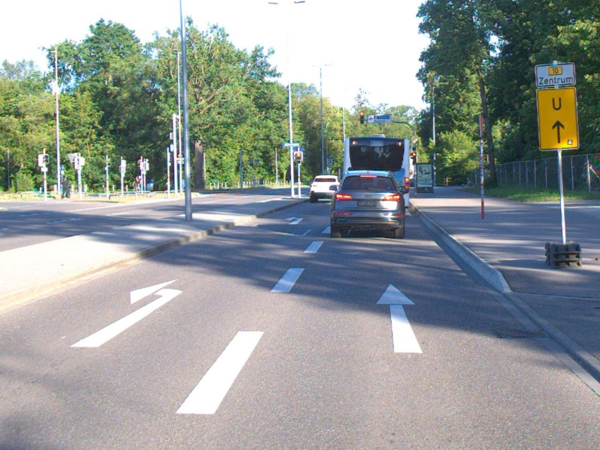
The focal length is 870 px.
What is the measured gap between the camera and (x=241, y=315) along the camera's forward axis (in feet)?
32.1

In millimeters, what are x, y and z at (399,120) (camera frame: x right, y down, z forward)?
(7151, -7172, 61867)

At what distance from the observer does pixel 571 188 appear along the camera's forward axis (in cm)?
4397

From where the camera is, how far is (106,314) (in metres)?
9.89

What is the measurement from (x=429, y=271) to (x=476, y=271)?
745 millimetres

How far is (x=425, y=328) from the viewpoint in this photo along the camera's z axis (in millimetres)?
8788

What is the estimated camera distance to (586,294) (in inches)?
421

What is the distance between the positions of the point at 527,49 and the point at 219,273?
5439cm

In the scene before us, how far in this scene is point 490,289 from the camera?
39.3ft

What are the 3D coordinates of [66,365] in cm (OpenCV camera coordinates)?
(-186, 107, 720)

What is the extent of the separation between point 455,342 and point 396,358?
2.94 ft

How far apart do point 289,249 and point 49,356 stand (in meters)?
10.7

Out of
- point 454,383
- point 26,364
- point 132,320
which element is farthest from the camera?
point 132,320

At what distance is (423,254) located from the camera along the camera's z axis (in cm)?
1722

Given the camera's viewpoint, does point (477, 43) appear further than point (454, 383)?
Yes

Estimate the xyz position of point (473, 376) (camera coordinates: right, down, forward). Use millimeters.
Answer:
(1365, 1137, 6791)

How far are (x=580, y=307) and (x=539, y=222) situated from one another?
43.9ft

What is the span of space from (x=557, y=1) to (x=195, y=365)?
144 feet

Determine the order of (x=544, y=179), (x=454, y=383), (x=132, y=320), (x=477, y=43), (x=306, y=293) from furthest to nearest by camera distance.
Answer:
(x=477, y=43)
(x=544, y=179)
(x=306, y=293)
(x=132, y=320)
(x=454, y=383)

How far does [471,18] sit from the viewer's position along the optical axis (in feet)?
211

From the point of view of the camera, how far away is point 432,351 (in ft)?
25.3

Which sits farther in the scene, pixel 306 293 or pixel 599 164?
pixel 599 164
